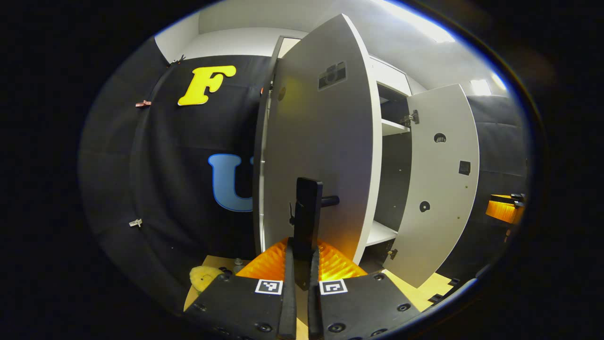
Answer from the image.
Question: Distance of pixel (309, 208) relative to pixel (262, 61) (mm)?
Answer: Approx. 268 millimeters

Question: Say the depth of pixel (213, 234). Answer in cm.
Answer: Approx. 18.2 centimeters

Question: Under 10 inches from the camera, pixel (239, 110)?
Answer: Yes

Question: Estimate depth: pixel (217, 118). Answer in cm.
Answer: Approx. 17.3 centimeters

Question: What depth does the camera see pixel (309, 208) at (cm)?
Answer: Approx. 10.4 centimeters

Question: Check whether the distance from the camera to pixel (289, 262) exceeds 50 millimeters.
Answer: Yes

